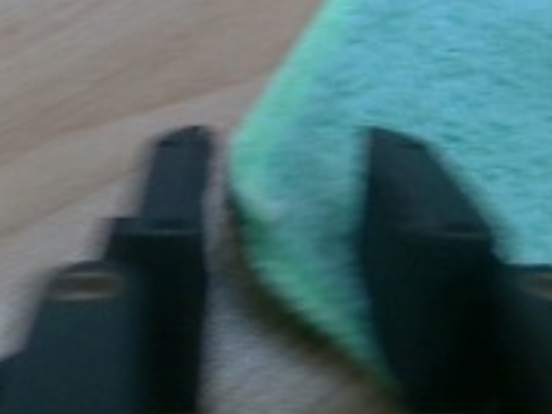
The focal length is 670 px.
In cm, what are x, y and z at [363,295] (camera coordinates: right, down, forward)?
(1.2, 1.2, 9.4)

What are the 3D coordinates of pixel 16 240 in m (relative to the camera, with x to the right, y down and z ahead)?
(-0.043, 0.006, 0.108)

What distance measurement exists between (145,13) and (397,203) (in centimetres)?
7.1

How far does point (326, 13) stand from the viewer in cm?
12.9

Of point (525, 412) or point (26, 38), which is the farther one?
point (26, 38)

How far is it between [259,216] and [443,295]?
3.1 cm

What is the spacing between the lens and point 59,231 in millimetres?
109

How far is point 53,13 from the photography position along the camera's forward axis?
0.13 m

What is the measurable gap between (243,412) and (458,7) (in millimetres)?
80

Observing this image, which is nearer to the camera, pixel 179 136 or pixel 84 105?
pixel 179 136

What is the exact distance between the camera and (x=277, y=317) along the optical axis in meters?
0.10

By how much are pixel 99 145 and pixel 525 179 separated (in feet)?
0.23

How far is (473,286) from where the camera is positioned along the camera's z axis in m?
0.08

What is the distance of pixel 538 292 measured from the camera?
0.241 ft

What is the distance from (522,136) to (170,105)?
61 mm

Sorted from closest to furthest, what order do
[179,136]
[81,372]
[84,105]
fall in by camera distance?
1. [81,372]
2. [179,136]
3. [84,105]

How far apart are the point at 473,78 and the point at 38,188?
0.08 meters

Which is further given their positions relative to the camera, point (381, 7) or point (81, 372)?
point (381, 7)

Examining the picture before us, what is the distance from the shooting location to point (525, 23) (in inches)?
4.78

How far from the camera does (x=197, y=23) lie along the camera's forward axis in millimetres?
128

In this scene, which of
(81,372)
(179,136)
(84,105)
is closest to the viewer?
(81,372)

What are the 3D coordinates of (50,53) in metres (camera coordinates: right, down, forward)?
(-0.043, -0.029, 0.123)

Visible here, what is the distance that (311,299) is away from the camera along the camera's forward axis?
0.326 ft
